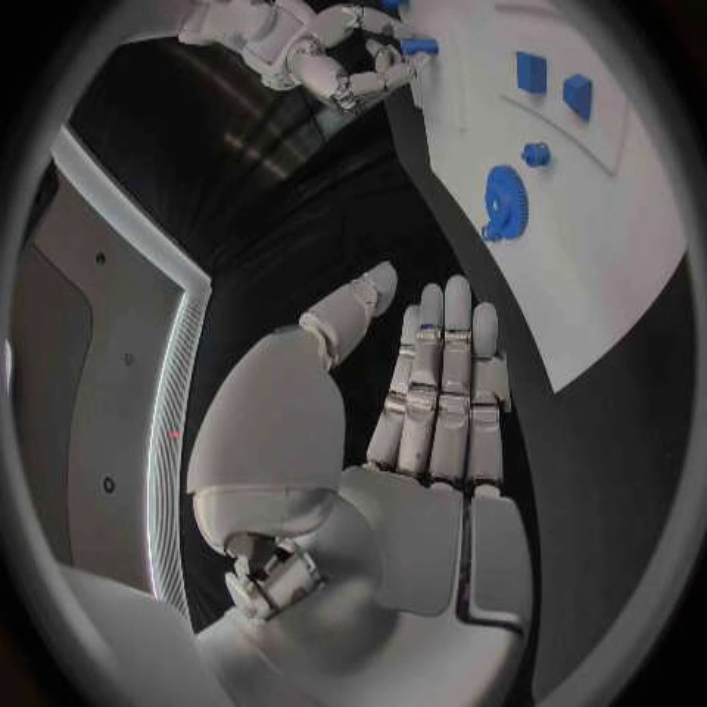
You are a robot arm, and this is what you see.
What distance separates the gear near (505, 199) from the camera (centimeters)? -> About 13.0 centimeters
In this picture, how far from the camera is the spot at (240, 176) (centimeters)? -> About 92.7 centimeters
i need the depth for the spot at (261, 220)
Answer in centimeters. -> About 123.0 centimeters
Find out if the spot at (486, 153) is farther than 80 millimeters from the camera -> Yes
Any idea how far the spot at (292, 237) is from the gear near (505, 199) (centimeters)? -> About 118.4 centimeters
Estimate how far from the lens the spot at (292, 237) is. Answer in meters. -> About 1.097 meters
